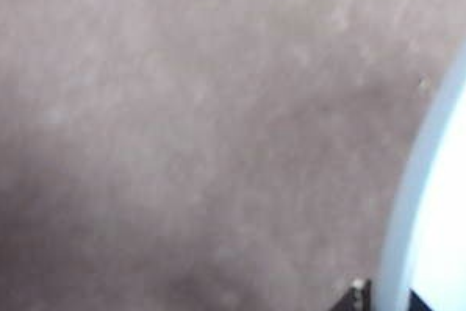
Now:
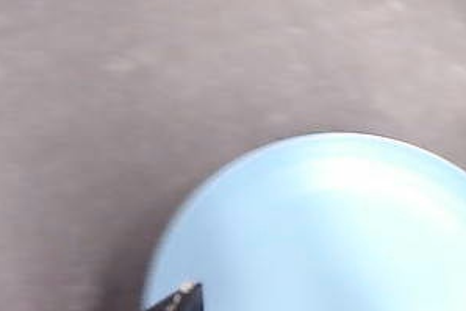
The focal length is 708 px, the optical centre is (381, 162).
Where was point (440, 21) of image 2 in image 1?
out of view
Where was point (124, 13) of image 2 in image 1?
out of view
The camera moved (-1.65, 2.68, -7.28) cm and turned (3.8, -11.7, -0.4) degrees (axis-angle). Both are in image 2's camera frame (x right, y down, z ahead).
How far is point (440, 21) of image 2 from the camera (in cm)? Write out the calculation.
In image 1: out of view, so can't triangulate
Estimated depth ≈ 50.1 cm
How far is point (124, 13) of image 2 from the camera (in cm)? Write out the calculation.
In image 1: out of view, so can't triangulate
Estimated depth ≈ 45.1 cm
